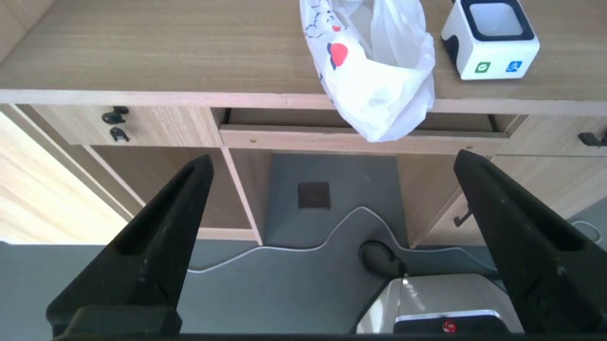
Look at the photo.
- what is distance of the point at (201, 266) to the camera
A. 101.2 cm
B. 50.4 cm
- A.
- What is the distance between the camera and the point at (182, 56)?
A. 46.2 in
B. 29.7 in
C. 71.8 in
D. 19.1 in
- D.
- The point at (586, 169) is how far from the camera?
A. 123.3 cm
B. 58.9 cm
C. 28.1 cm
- B.
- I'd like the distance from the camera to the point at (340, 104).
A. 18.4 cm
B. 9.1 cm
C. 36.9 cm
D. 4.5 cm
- C.
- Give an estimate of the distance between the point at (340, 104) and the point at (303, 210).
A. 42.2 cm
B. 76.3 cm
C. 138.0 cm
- B.
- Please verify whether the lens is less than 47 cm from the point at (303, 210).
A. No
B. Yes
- A.
